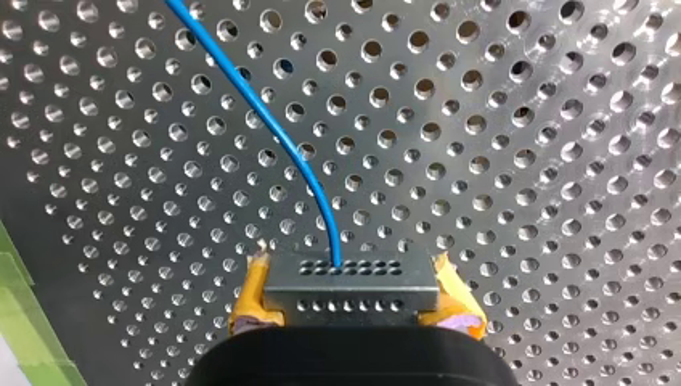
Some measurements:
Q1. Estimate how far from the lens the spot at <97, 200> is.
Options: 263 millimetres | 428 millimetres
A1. 263 millimetres

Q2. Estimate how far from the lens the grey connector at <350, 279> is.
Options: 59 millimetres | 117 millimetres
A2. 117 millimetres

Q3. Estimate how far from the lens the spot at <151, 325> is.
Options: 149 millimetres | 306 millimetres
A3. 306 millimetres

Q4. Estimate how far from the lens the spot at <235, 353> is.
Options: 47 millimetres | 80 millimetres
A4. 80 millimetres

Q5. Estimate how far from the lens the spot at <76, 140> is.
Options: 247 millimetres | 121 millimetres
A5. 247 millimetres

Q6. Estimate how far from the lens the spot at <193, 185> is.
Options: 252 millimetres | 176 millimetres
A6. 252 millimetres

